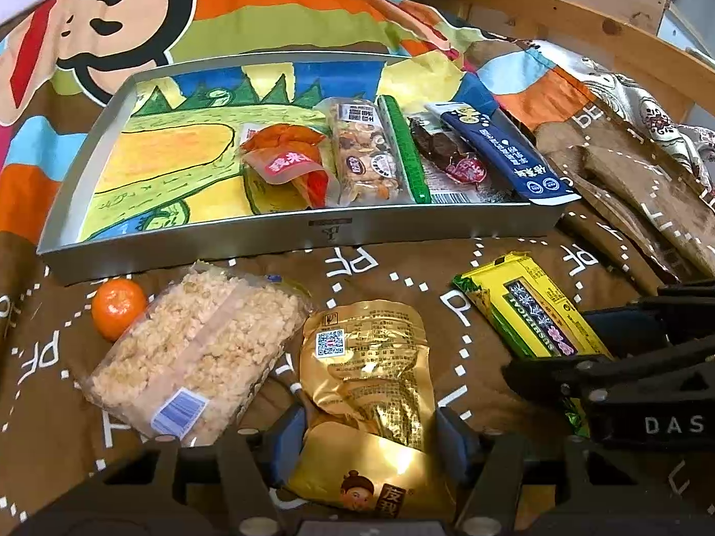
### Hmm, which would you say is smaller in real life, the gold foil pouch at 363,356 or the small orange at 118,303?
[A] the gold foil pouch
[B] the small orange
B

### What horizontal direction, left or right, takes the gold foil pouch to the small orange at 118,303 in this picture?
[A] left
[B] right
A

